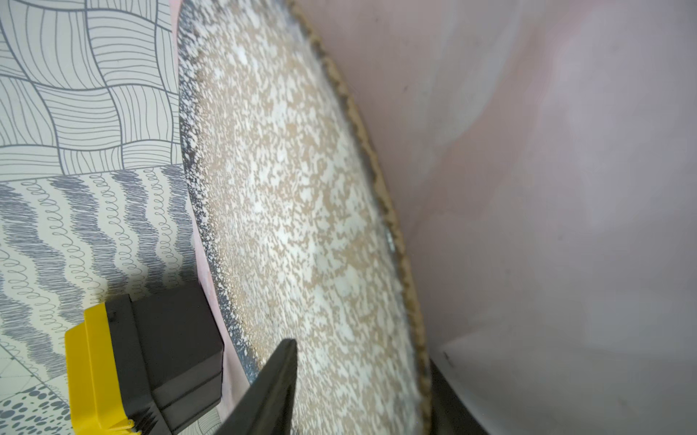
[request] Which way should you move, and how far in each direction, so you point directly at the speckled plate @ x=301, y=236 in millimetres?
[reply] 22 mm to the left, 26 mm up
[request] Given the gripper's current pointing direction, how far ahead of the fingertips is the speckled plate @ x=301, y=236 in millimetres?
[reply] 38 mm
